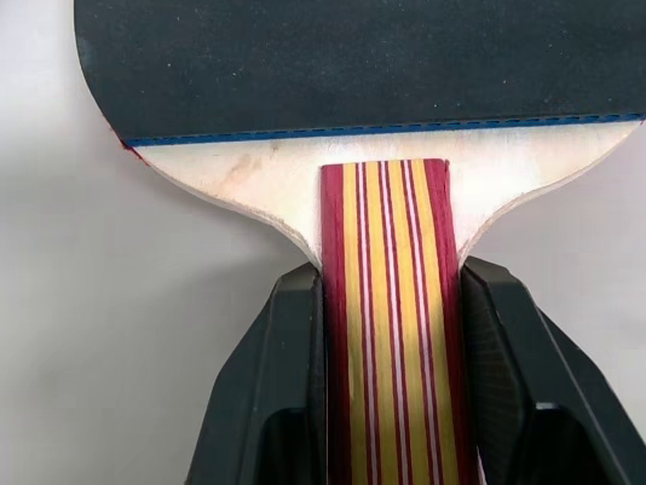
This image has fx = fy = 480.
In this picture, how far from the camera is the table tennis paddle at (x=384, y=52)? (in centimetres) Somewhere near 10.2 cm.
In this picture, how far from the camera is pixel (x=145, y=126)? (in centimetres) Somewhere near 10.0 cm.
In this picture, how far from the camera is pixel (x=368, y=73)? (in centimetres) Somewhere near 10.1 cm.
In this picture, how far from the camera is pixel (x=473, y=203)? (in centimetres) Somewhere near 9.3 cm.
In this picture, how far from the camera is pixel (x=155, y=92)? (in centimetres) Somewhere near 10.1 cm.
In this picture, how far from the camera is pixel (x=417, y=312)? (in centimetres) Somewhere near 7.9 cm.
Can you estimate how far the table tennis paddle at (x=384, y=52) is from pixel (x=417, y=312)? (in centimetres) About 5.7 cm, straight-line.
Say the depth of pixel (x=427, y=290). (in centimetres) I'd say 8.1 cm.
